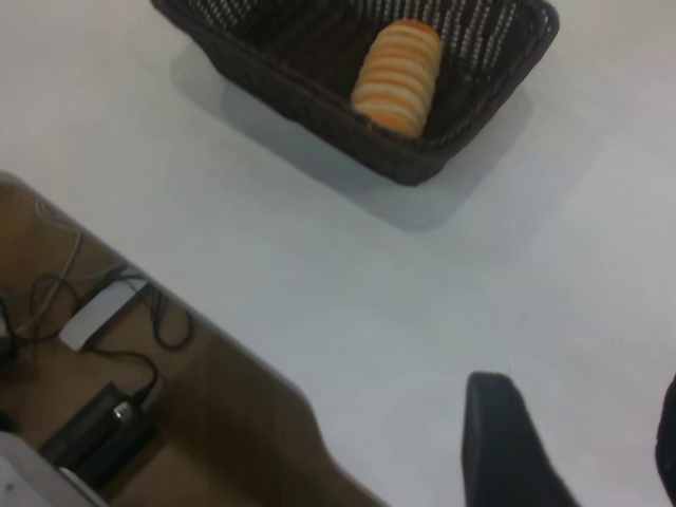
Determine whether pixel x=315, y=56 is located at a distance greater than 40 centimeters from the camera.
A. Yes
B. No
A.

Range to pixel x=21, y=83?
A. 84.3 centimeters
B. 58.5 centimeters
B.

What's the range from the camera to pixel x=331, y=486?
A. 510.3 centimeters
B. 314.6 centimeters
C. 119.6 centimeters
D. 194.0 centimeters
C.

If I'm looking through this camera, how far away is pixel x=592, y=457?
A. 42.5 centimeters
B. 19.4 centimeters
A.

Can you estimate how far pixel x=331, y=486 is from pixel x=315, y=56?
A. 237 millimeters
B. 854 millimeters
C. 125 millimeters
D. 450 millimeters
B.

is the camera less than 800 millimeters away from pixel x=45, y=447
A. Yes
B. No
B.

